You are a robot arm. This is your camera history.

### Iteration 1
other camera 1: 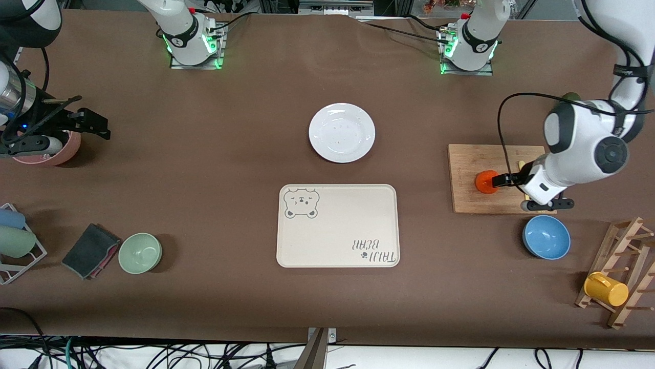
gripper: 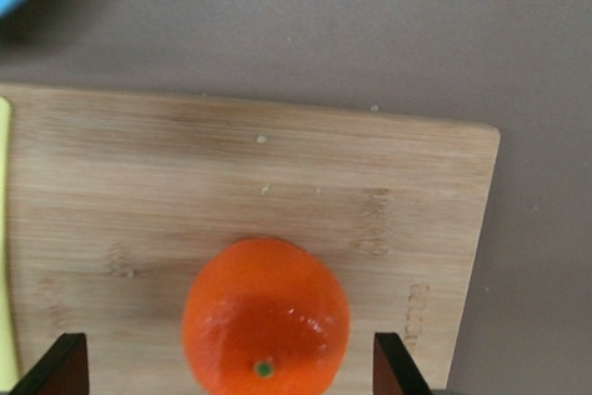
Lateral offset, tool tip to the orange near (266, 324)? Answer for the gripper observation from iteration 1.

0.5 in to the right.


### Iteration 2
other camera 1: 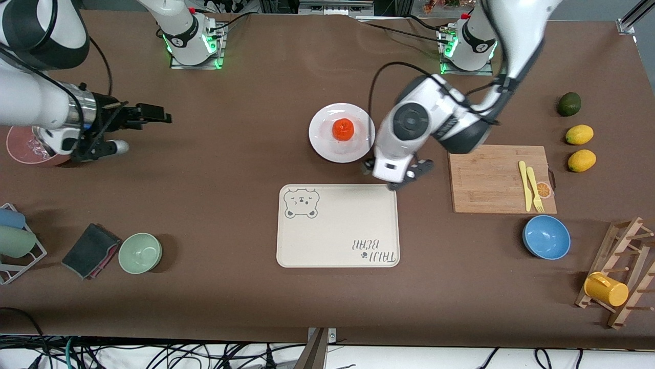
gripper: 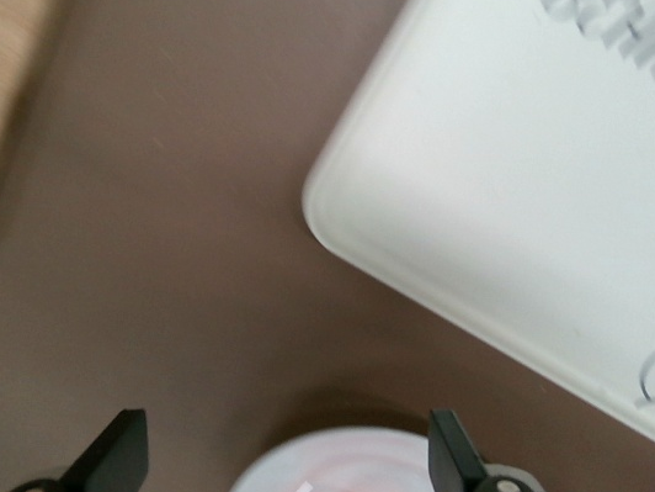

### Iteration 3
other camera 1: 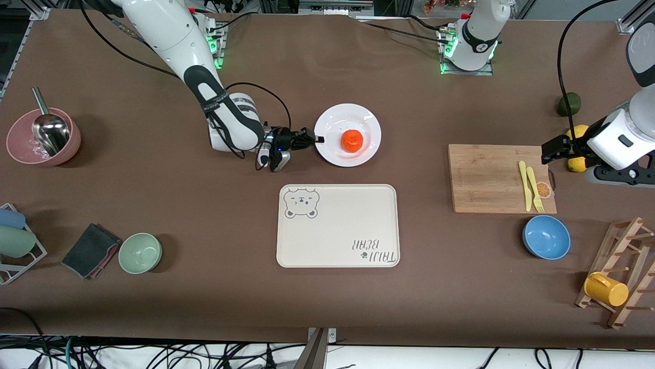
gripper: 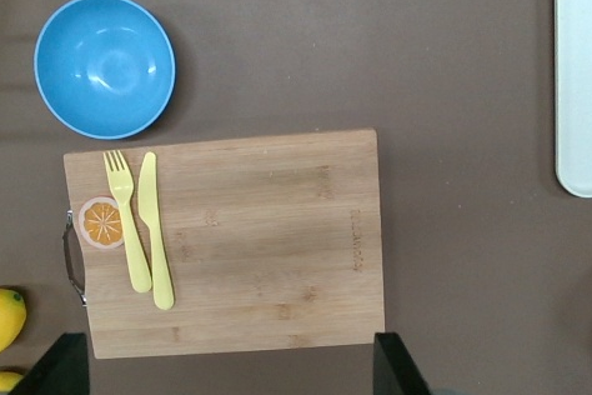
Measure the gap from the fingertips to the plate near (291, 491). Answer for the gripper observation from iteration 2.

roughly 9.2 in

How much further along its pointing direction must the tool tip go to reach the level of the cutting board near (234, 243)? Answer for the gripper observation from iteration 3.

Something like 13.9 in.

